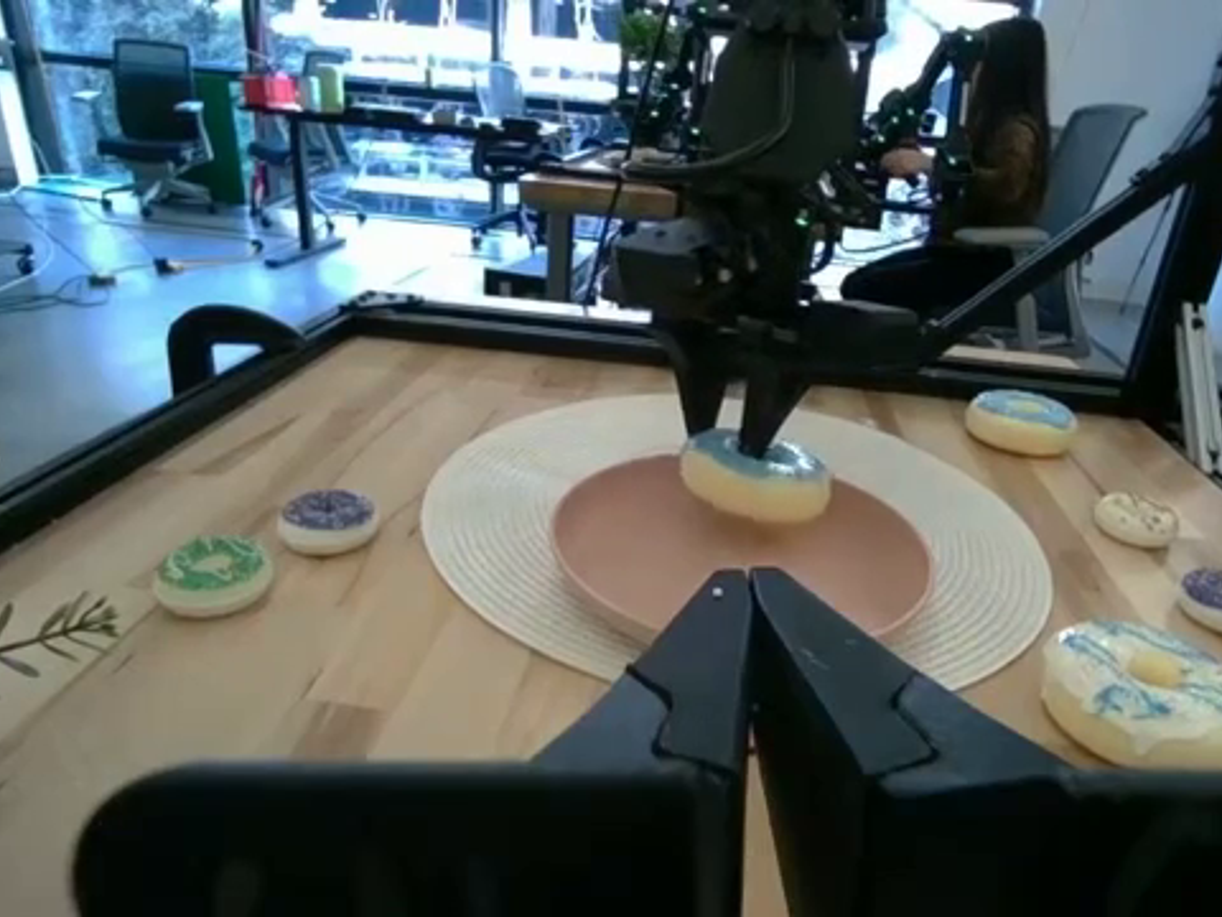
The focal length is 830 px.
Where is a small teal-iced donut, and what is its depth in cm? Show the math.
Pixel: (770, 487)
Edge pixels: (682, 461), (828, 493)
Span in the image = sqrt((828 - 682)^2 + (493 - 461)^2) = 149 px
Actual span: about 8.0 cm
Depth = focal length * actual span / span in the image = 830 * 8.0 / 149 = 44.6 cm
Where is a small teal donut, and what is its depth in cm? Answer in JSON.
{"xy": [1009, 403], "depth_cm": 67.1}
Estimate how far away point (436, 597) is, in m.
0.399
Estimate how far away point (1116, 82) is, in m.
3.709
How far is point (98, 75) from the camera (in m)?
4.237
